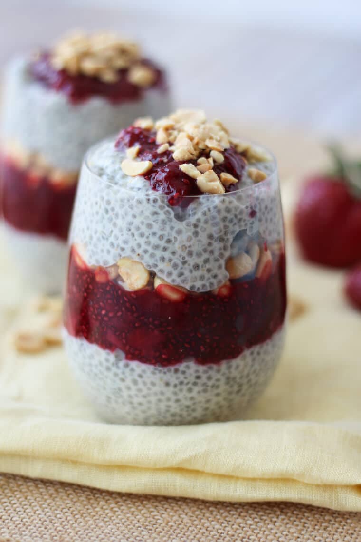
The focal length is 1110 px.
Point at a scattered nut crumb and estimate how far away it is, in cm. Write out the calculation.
Pixel: (133, 274)
Opposite edges: (120, 258), (144, 286)
Size in pixels = √((144 - 120)² + (286 - 258)²) = 37 px
Physical size ≈ 1.2 cm
Distance = focal length × physical size / size in pixels = 1110 × 1.2 / 37 = 36.0 cm
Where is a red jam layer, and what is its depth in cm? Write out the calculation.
Pixel: (173, 320)
Opposite edges: (65, 313), (283, 320)
Size in pixels = √((283 - 65)² + (320 - 313)²) = 218 px
Physical size ≈ 7.3 cm
Distance = focal length × physical size / size in pixels = 1110 × 7.3 / 218 = 37.2 cm
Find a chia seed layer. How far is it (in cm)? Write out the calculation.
Pixel: (170, 384)
Opposite edges: (80, 383), (268, 382)
Size in pixels = √((268 - 80)² + (383 - 382)²) = 188 px
Physical size ≈ 6.5 cm
Distance = focal length × physical size / size in pixels = 1110 × 6.5 / 188 = 38.4 cm
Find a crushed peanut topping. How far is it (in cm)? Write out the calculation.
Pixel: (196, 150)
Opposite edges: (134, 125), (266, 175)
Size in pixels = √((266 - 134)² + (175 - 125)²) = 141 px
Physical size ≈ 4.8 cm
Distance = focal length × physical size / size in pixels = 1110 × 4.8 / 141 = 37.8 cm
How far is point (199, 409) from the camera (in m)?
0.386
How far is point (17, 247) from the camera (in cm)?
49.7
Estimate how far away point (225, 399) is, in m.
0.388
